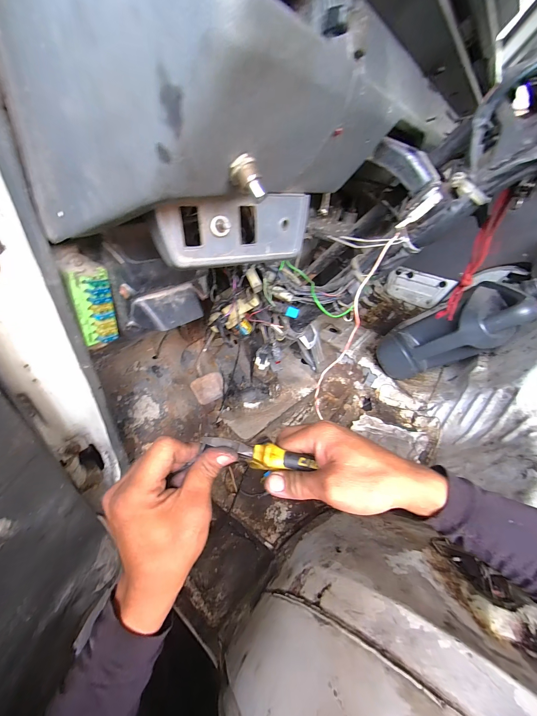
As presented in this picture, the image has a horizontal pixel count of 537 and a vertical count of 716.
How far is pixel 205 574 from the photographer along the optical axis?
0.457 meters

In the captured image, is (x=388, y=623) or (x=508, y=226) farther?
(x=508, y=226)

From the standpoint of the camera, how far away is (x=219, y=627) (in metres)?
0.401

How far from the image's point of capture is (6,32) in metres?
0.158

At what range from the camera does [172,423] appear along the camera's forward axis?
0.576 metres

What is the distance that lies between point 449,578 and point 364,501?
17.2cm

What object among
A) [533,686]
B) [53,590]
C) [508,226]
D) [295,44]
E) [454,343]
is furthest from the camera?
[508,226]

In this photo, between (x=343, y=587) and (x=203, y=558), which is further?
(x=203, y=558)

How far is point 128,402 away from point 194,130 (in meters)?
0.516

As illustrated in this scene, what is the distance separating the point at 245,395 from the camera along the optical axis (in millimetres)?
649

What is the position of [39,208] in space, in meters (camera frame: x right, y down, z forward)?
(-0.191, -0.124, 0.224)

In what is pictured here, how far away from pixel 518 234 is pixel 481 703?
182.4cm

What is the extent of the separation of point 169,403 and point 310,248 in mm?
445

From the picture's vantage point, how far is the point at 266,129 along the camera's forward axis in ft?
0.524

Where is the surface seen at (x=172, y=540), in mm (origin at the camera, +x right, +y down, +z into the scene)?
(-73, 139, 204)

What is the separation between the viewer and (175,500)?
0.708 feet

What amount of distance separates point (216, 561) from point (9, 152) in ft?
1.922

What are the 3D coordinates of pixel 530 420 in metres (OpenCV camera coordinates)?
(0.423, 0.101, 0.434)

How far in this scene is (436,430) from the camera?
0.615 metres

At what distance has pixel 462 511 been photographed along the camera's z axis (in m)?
0.208

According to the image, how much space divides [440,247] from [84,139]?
1.564m

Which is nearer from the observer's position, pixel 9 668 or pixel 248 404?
pixel 9 668

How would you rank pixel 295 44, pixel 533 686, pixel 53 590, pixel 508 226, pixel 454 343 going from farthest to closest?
pixel 508 226 > pixel 454 343 > pixel 53 590 > pixel 533 686 > pixel 295 44
